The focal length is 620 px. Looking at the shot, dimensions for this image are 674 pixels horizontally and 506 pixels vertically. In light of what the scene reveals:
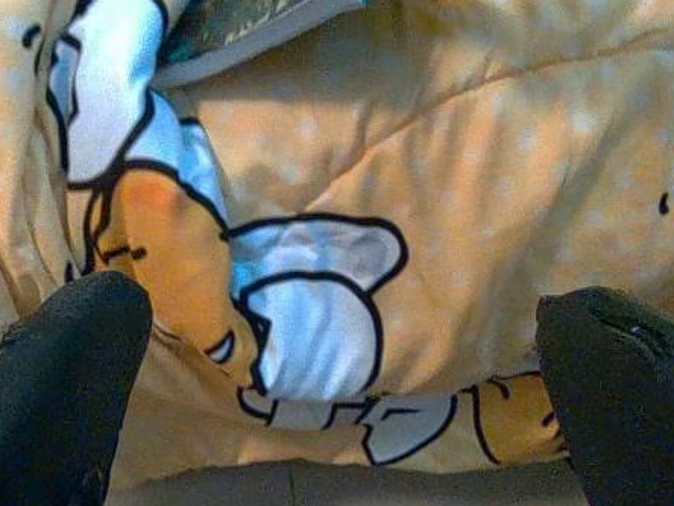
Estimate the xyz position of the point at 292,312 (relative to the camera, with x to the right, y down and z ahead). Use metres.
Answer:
(-0.025, 0.034, 0.347)

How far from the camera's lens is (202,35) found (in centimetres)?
31.4

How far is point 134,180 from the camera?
11.81 inches

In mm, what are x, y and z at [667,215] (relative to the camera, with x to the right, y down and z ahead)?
(179, -20, 352)

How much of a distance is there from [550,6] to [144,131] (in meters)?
0.216

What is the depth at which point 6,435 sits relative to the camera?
5.9cm

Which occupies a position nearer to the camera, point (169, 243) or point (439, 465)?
point (169, 243)

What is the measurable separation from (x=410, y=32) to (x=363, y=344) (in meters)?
0.172

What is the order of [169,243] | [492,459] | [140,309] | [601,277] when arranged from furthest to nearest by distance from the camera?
[492,459], [601,277], [169,243], [140,309]

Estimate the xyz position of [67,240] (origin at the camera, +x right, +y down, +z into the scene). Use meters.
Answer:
(-0.149, -0.006, 0.333)

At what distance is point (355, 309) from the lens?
354mm

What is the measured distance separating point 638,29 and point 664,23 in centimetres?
1.3

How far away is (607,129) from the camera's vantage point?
0.325 metres

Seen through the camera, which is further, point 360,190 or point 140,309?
point 360,190

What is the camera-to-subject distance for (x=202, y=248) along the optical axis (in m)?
0.307

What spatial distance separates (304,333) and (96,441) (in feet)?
0.900

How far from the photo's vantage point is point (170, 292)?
12.50 inches

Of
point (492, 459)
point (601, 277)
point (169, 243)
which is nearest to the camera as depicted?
point (169, 243)

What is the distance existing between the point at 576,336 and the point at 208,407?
38.3 centimetres

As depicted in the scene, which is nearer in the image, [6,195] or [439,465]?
[6,195]

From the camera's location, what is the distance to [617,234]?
355 millimetres

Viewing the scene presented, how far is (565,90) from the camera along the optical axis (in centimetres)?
32.3

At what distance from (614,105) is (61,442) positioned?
32.2 centimetres
